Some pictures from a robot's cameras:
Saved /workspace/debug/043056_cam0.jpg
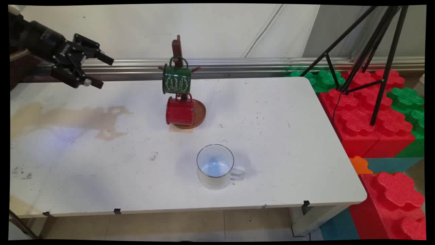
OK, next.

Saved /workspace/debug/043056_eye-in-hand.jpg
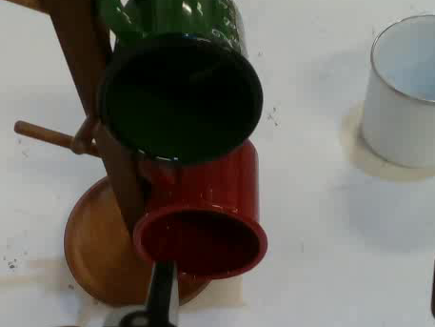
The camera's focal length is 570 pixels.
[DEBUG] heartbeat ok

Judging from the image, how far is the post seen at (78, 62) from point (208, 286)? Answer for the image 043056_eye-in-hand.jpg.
~25.3cm
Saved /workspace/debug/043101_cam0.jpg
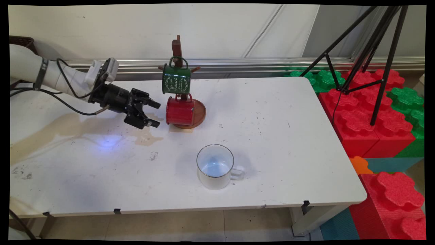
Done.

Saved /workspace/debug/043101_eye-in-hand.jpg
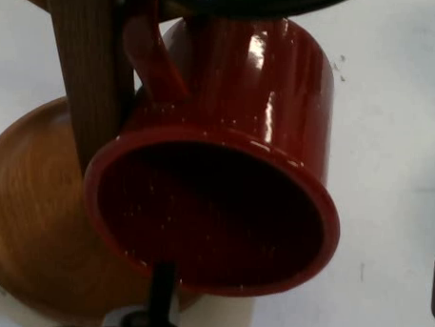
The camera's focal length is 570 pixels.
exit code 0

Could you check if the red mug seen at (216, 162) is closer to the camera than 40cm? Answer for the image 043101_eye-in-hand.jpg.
yes
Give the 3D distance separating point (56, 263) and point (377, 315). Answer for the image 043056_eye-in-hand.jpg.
The distance is about 28.0cm.
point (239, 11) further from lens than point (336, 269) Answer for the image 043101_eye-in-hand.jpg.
no
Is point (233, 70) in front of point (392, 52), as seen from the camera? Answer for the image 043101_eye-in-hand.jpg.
yes
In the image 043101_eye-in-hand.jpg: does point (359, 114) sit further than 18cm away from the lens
yes
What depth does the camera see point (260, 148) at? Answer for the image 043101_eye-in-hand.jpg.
Roughly 18.9cm.
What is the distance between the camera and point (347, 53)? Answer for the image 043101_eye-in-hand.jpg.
Approximately 41.3cm.
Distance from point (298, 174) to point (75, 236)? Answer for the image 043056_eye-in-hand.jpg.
21.7cm or so.
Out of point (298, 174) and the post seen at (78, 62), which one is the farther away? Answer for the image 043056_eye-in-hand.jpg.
Point (298, 174), it's more distant.
